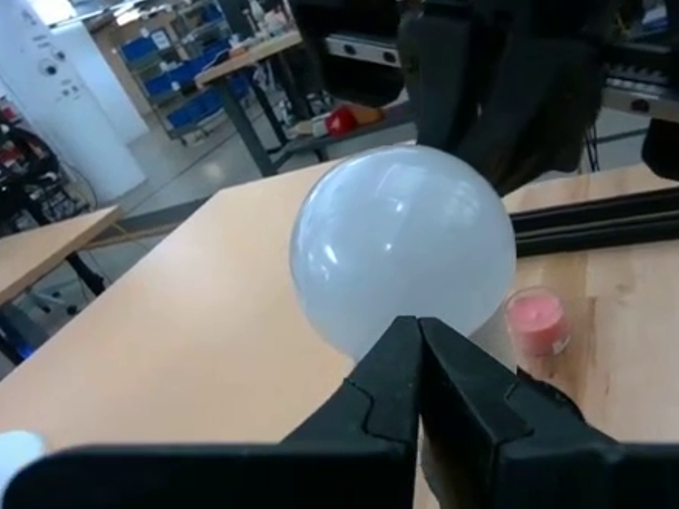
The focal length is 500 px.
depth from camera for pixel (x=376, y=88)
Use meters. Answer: 0.227 meters
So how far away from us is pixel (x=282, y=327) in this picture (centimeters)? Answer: 65.7 centimeters
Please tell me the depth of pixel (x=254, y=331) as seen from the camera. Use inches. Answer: 26.5 inches
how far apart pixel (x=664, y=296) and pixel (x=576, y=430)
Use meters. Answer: 0.456 meters
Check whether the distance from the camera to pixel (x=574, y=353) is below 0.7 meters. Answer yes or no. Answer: yes
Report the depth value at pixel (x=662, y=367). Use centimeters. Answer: 37.4 centimeters
